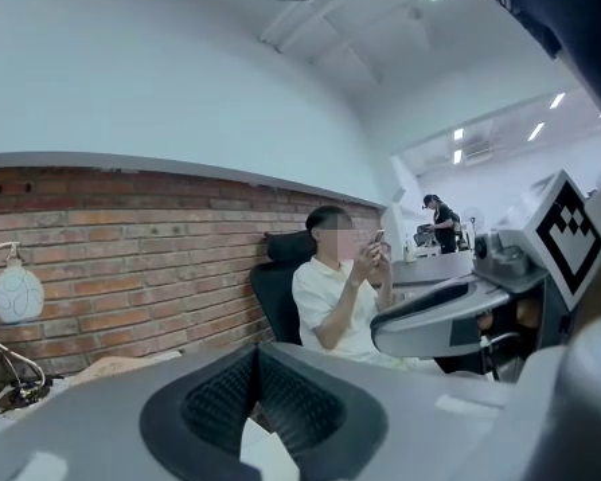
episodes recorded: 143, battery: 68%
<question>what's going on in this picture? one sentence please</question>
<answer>a person in a white shirt sits in a black chair by a brick wall holding up a phone, while someone in dark clothes stands in the background.</answer>
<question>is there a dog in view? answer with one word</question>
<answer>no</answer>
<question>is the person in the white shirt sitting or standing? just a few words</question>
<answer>sitting down</answer>
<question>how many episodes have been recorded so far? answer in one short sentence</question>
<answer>143 episodes have been recorded so far.</answer>
<question>How far does the brick wall at (100,255) lie from the point of view of this shot?</question>
<answer>459 millimeters.</answer>
